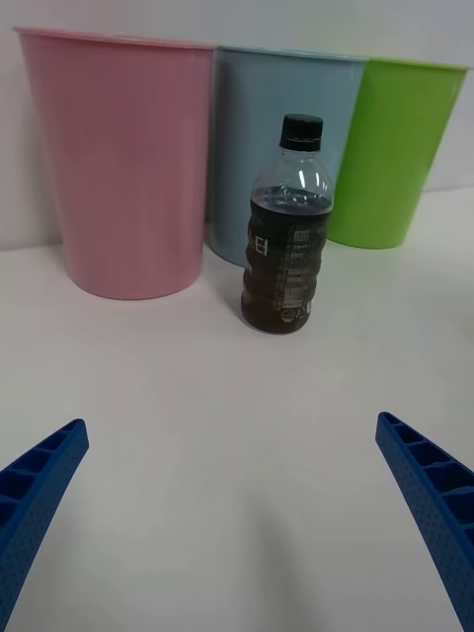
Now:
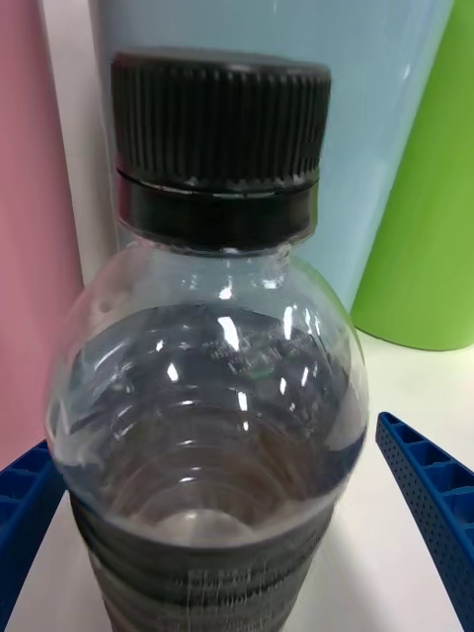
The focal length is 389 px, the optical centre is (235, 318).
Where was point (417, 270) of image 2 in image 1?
[361, 201]
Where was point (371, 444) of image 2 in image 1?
[341, 280]
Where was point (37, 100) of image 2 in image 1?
[209, 120]
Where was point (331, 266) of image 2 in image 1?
hidden
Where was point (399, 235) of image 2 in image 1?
[350, 182]
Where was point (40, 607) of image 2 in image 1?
[213, 320]
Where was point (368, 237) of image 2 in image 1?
[334, 177]
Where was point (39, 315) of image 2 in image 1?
[199, 209]
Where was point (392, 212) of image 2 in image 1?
[346, 170]
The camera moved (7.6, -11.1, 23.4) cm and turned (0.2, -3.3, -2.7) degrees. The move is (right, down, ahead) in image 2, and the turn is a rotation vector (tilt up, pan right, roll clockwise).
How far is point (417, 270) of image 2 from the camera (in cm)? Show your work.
Same point in image 1: (361, 201)
Lens distortion: small
Corrected for the turn = (361, 201) rotated by (-0.2, 3.3, 2.7) degrees = (392, 207)
Disparity in y = 207 - 270 = -63 px
Pixels from centre = 207 - 318 = -111 px
Depth = (focal length · move down - pixels from centre · move ahead) / disparity = (389 · (-11.1) - (-111) · 23.4) / (-63) = (-4317.9 - (-2597.4)) / (-63) = -1720.5 / (-63) = 27.3 cm
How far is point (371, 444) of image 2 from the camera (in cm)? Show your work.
Same point in image 1: (341, 280)
Lens distortion: small
Corrected for the turn = (341, 280) rotated by (-0.2, 3.3, 2.7) degrees = (367, 286)
Disparity in y = 286 - 444 = -158 px
Pixels from centre = 286 - 318 = -32 px
Depth = (focal length · move down - pixels from centre · move ahead) / disparity = (389 · (-11.1) - (-32) · 23.4) / (-158) = (-4317.9 - (-748.8)) / (-158) = -3569.1 / (-158) = 22.6 cm
